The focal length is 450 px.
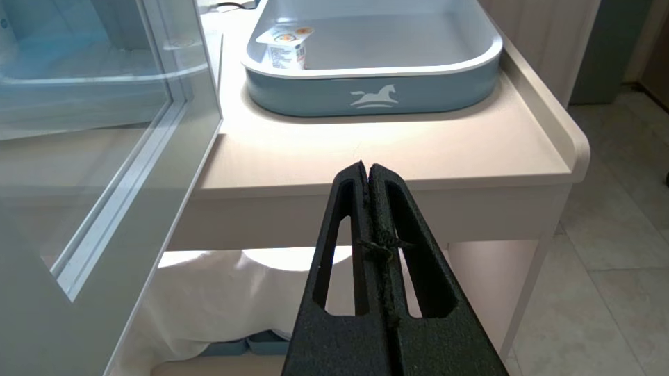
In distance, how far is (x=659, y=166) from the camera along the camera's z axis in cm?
181.4

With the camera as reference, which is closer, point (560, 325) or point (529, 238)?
point (529, 238)

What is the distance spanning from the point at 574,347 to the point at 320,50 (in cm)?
110.6

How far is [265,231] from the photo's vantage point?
511mm

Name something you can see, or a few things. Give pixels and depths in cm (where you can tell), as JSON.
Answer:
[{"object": "small orange-marked cup", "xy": [286, 49], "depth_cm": 59.4}, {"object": "blue-grey tray", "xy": [370, 83], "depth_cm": 54.0}, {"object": "door", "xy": [23, 161]}]

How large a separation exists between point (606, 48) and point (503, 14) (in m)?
1.362

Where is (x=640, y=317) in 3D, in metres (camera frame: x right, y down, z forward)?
(0.907, 0.384, 1.337)

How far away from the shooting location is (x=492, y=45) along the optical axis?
581mm

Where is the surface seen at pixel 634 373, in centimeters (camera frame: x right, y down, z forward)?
(81.1, 50.2, 121.4)

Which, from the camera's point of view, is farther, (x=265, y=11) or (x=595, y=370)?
(x=595, y=370)

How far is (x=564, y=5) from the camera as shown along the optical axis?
40.59 inches

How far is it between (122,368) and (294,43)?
0.644 metres

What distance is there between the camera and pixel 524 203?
49.4 cm

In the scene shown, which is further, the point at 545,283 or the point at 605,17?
the point at 605,17

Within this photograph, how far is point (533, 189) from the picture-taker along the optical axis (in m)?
0.481

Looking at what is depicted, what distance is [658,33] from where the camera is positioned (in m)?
2.167

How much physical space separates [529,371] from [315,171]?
1053 millimetres

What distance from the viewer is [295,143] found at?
1.725 feet
